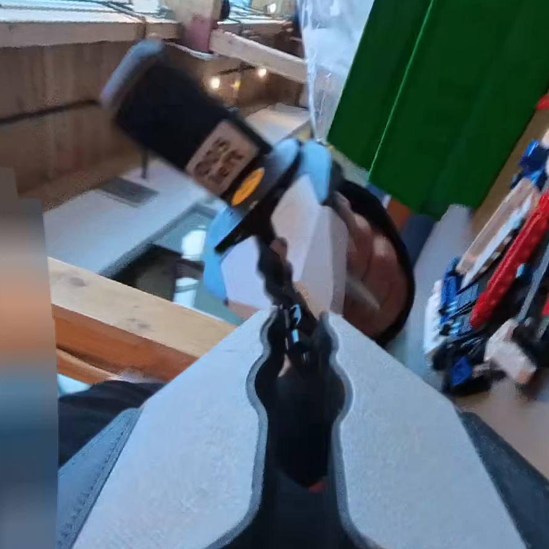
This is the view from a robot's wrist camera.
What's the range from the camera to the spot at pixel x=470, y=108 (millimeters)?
400

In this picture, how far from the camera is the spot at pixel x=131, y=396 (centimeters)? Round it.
41

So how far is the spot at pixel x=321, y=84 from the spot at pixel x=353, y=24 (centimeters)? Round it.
7

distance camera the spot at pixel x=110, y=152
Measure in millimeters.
5251

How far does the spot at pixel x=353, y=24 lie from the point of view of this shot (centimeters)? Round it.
66

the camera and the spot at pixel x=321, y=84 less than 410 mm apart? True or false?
false

